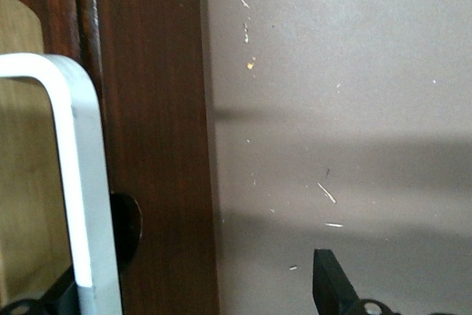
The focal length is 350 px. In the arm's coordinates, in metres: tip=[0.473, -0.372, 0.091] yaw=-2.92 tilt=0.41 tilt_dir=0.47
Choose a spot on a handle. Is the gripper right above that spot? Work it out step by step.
Handle: pixel (75, 175)
Where the gripper would land: (271, 187)
Offset right in the image ~ -0.018 m
Offset up in the image ~ 0.056 m
Image right, in the arm's axes = (cos(yaw), sin(yaw)) = (cos(-2.92), sin(-2.92)) = (-0.976, -0.220)
Image up, in the arm's axes = (-sin(yaw), cos(yaw)) = (0.220, -0.976)
Move = offset right * image right + offset up * image up = -0.018 * (-0.976, -0.220) + 0.056 * (0.220, -0.976) = (0.030, -0.051) m
Target = tip + move = (0.473, -0.372) + (0.030, -0.051) = (0.503, -0.423) m
Length of the move = sqrt(0.030**2 + (-0.051)**2) = 0.059 m
Lined up (within 0.02 m)? 0.059 >= 0.02, so no
